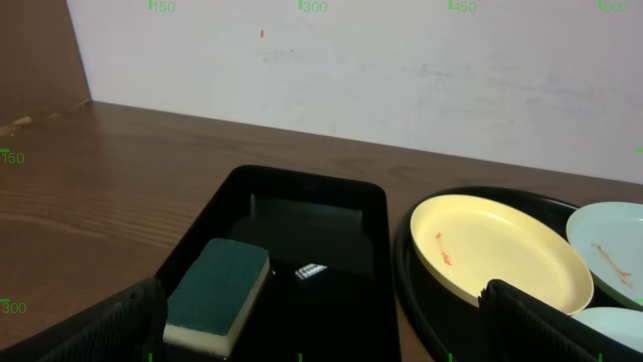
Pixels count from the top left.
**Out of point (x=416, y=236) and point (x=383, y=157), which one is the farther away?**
Point (x=383, y=157)

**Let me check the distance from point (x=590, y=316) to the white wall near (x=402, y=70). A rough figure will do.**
42 centimetres

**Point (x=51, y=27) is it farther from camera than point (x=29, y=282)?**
Yes

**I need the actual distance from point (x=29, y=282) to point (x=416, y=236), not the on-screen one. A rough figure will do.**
37 centimetres

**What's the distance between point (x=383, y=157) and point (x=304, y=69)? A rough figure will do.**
21 centimetres

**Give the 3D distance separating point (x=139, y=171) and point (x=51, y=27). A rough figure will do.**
34 centimetres

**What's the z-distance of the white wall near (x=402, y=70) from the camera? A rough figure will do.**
55 centimetres

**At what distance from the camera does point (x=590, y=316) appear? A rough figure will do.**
29 centimetres

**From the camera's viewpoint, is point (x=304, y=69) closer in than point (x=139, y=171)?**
No

